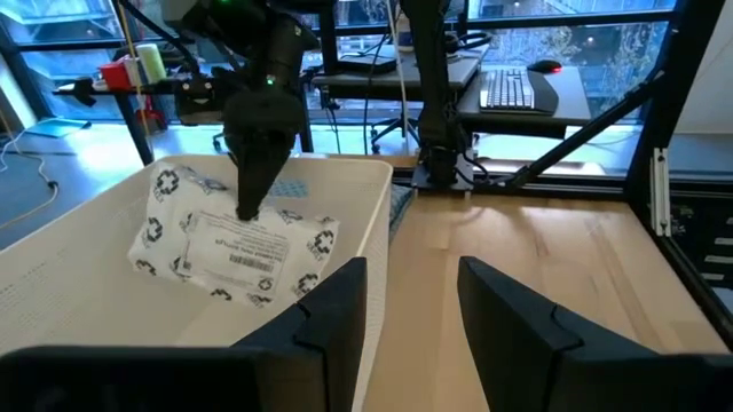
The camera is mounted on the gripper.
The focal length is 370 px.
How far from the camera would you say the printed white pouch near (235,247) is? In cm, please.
37.9 centimetres

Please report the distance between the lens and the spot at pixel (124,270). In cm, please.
40.8 centimetres

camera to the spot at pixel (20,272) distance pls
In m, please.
0.308 metres

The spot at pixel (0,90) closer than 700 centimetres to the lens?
Yes

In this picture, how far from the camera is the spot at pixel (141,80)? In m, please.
2.176 metres

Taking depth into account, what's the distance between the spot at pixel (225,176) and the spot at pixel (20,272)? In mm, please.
200 millimetres

